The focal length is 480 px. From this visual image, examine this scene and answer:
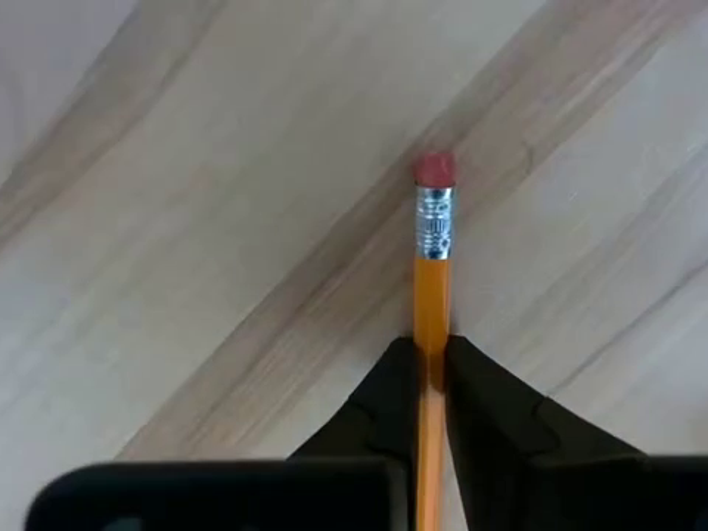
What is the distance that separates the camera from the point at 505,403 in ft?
0.227

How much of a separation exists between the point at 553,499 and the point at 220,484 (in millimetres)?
35

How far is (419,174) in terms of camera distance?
0.074 metres

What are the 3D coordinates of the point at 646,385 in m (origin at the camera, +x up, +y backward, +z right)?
(-0.024, -0.091, 0.058)

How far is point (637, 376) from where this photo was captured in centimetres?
9.0

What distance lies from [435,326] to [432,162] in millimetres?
28

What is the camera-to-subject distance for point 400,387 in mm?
70

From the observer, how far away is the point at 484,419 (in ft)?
0.232

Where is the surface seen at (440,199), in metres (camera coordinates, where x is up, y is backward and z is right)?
(0.010, -0.075, 0.014)

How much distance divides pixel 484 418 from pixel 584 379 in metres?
0.034

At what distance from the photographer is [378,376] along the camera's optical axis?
0.073 metres

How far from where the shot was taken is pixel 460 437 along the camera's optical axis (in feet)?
0.267

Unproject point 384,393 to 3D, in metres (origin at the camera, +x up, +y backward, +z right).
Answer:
(-0.019, -0.070, 0.005)

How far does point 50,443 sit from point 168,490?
71mm

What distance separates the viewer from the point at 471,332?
0.279ft

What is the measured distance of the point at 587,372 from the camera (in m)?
0.089
